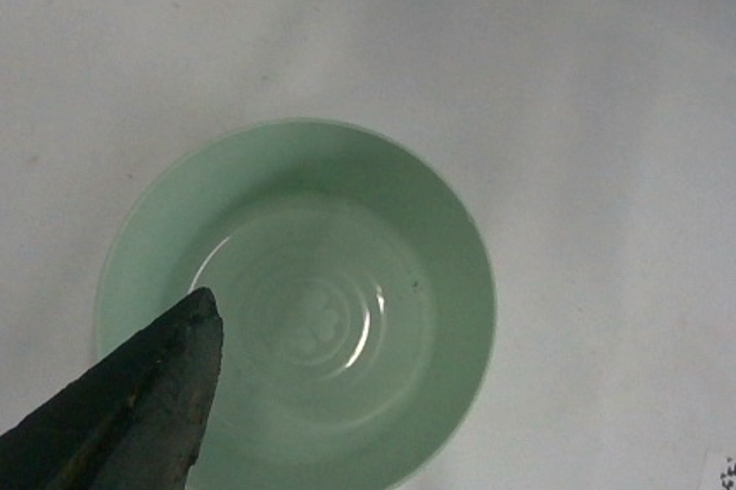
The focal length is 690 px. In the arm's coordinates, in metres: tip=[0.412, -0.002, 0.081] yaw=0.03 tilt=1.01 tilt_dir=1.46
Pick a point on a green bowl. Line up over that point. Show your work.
Green bowl: pixel (336, 249)
Where the gripper would land: (376, 419)
Gap right in the picture ≈ -0.018 m
Gap up in the picture ≈ 0.059 m
Picture right, in the arm's axes = (cos(yaw), sin(yaw)) = (cos(0.03), sin(0.03)) = (1.000, 0.030)
Picture up, in the arm's axes = (-sin(yaw), cos(yaw)) = (-0.030, 1.000)
Move = gap right × picture right + gap up × picture up = -0.018 × (1.000, 0.030) + 0.059 × (-0.030, 1.000) = (-0.020, 0.058) m
New position = tip + move = (0.412, -0.002) + (-0.020, 0.058) = (0.392, 0.056) m
Distance to move = √((-0.020)² + 0.058²) = 0.061 m
Lined up to begin with (within 0.02 m)? 0.061 ≥ 0.02, so no
